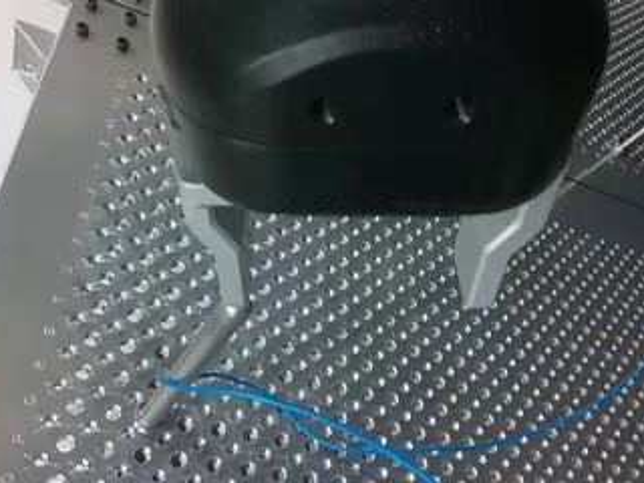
Query: How far away from the viewer does the spot at pixel 168,274 sit?
Result: ~391 mm
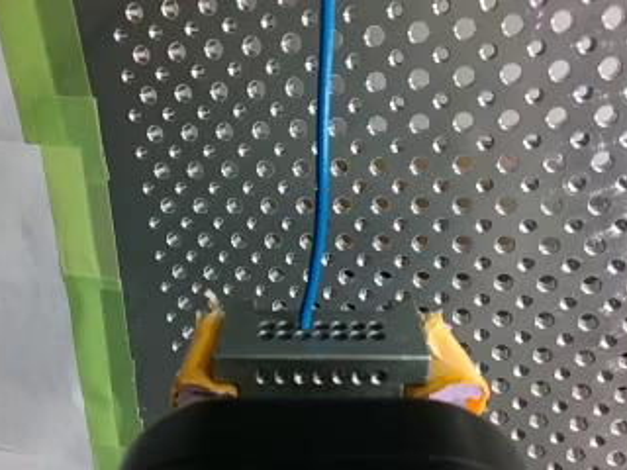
Query: How far away from the viewer does the bench seen at 531,196 sit?
Result: ~279 mm
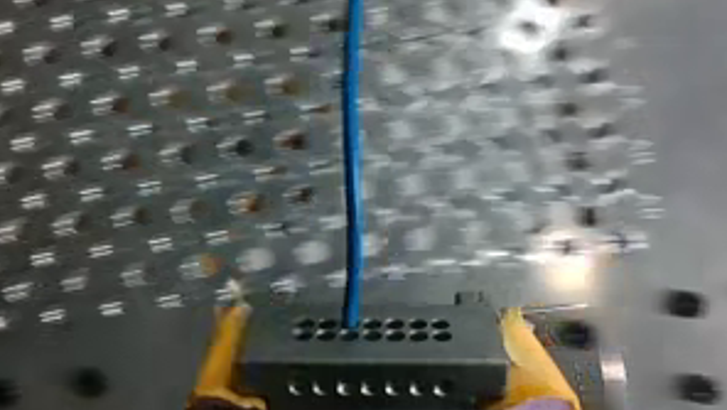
Query: How far away from the viewer does the spot at pixel 28,298 sit?
Result: ~253 mm
